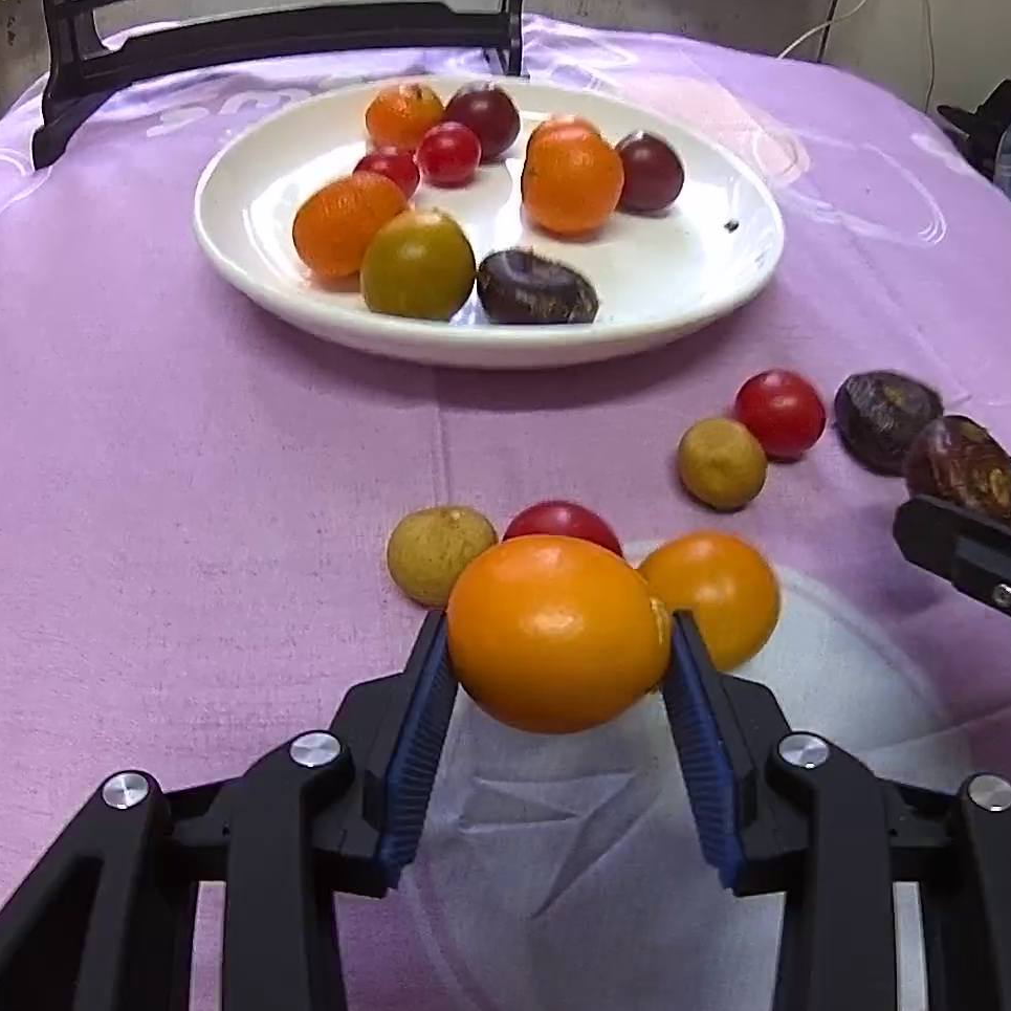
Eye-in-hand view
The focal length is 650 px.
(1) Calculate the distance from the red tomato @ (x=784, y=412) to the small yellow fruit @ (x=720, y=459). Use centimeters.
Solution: Around 3.5 cm, point to point.
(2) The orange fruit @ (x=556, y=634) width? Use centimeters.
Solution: That'd be about 3.8 cm.
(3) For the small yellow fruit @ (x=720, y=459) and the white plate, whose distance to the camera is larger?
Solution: The white plate is the more distant one.
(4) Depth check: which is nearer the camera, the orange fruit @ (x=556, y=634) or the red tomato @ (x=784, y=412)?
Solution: The orange fruit is closer to the camera.
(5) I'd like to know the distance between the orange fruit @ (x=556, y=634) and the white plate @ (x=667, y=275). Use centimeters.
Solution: approx 20.2 cm
